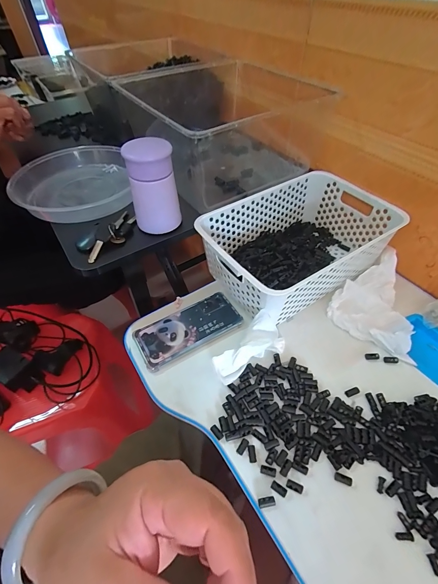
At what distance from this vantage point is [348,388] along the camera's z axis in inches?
15.80

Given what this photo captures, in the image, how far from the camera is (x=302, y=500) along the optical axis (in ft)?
1.056

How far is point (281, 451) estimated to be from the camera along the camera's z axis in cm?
35.0

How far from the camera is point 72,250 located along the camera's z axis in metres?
0.456

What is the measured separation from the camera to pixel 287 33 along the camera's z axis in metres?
0.582

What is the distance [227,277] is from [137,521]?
1.170 ft

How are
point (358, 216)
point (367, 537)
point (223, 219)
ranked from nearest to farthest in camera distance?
point (367, 537), point (223, 219), point (358, 216)

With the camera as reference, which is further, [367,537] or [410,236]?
[410,236]

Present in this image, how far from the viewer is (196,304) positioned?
1.619ft

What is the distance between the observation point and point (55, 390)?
0.574 m

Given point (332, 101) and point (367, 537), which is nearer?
point (367, 537)

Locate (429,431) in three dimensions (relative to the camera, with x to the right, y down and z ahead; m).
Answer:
(0.259, 0.172, 0.357)

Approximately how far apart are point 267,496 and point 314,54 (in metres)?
0.725

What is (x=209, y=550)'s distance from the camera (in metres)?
0.124

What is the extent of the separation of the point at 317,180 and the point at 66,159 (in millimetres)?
531

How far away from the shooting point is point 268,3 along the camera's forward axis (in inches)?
22.63

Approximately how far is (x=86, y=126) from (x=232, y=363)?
2.435ft

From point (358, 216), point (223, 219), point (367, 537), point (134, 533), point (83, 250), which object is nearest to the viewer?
point (134, 533)

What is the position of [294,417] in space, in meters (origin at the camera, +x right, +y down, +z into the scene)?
(0.098, 0.163, 0.376)

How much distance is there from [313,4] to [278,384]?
0.650m

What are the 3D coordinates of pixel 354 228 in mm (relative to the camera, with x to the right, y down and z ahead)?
(273, -128, 581)

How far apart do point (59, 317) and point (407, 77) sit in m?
0.833

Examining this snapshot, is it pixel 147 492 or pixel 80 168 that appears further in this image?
pixel 80 168
